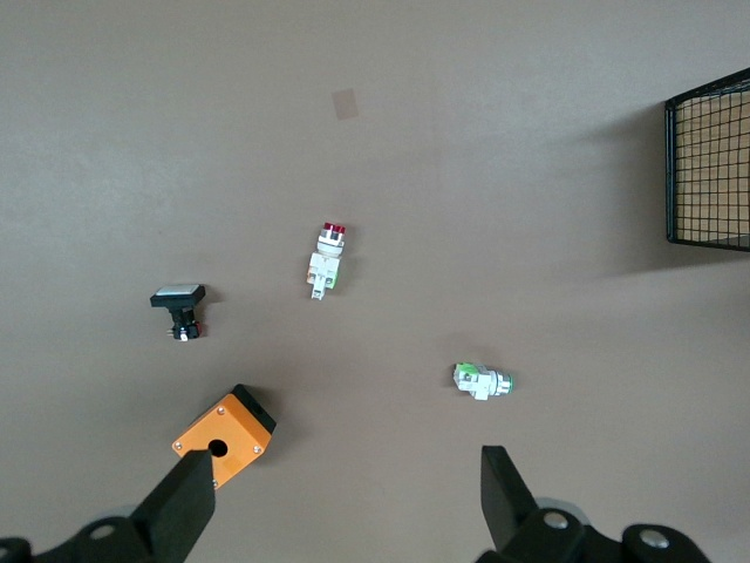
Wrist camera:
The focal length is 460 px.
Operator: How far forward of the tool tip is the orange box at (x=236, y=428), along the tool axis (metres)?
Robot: 0.313
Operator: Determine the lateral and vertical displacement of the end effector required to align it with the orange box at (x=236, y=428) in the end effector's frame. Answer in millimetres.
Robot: left: 143 and down: 118
